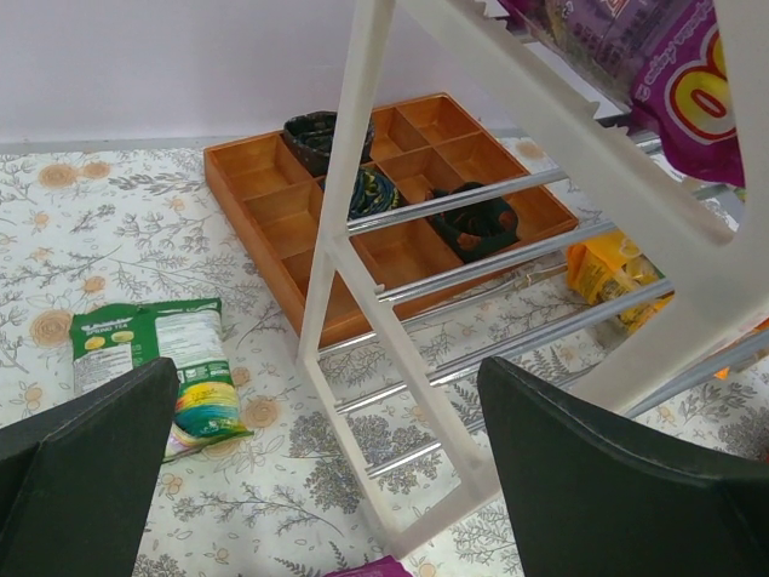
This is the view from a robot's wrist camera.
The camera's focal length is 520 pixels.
### After going 70 mm forward, am I still short of the magenta candy bag near <643, 49>?
No.

### Estimate how far the magenta candy bag near <643, 49> sits to the left or right of the gripper tips. In mm, please.
80 mm to the right.

